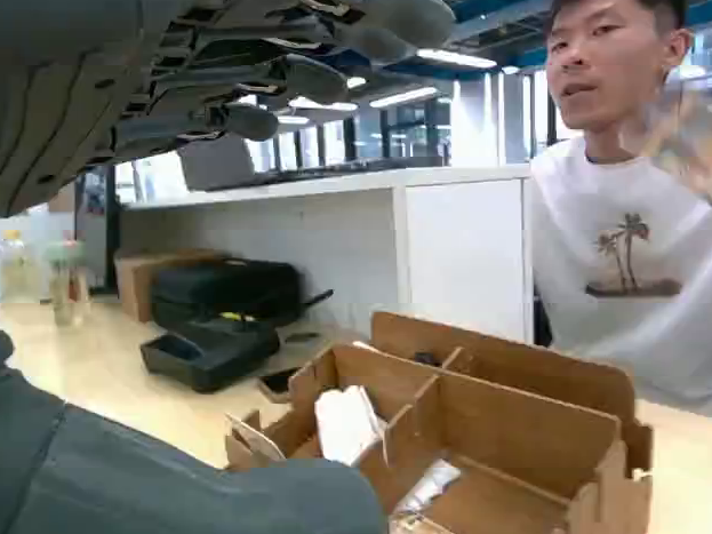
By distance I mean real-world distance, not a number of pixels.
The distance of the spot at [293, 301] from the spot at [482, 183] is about 40.2 cm.
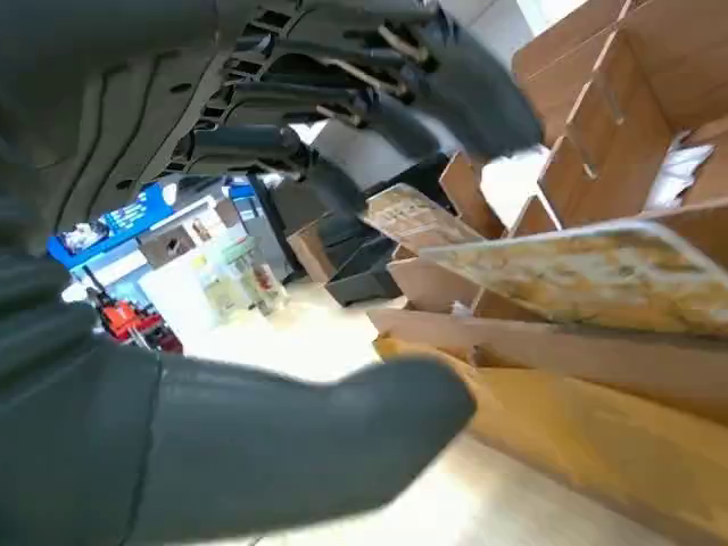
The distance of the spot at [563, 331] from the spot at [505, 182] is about 13.0 cm.
